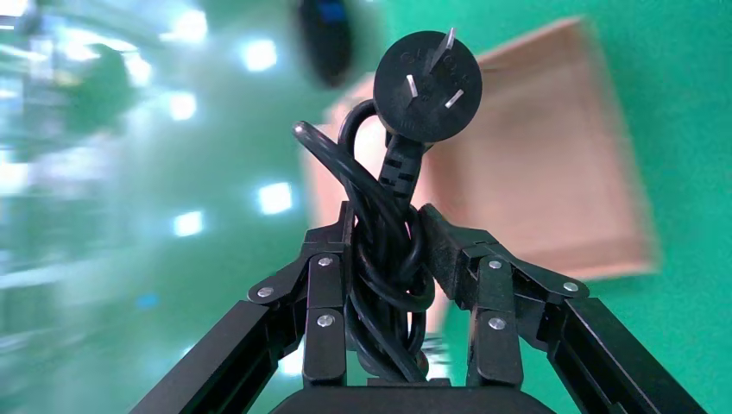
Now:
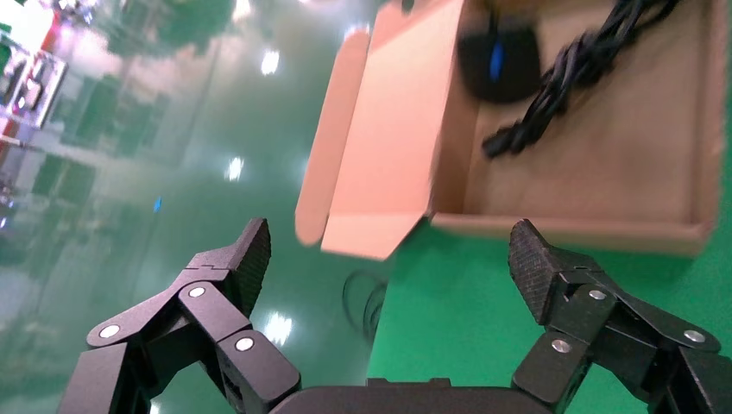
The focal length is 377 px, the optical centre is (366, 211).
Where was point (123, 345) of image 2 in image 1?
on the gripper
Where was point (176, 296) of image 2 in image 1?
on the gripper
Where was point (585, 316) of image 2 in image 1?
on the gripper
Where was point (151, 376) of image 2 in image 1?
on the gripper
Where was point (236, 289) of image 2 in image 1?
on the gripper
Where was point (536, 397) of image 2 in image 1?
on the gripper
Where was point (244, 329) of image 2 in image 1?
on the gripper
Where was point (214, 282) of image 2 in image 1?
on the gripper
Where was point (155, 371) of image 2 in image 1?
on the gripper
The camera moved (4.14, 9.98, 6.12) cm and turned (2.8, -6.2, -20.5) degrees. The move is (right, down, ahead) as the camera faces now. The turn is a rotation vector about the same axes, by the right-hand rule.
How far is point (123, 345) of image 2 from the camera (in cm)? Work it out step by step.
Same point in image 1: it moves with the camera, so can't triangulate
Estimated depth: about 8.6 cm
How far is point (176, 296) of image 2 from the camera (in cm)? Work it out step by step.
Same point in image 1: it moves with the camera, so can't triangulate
Estimated depth: about 10.7 cm
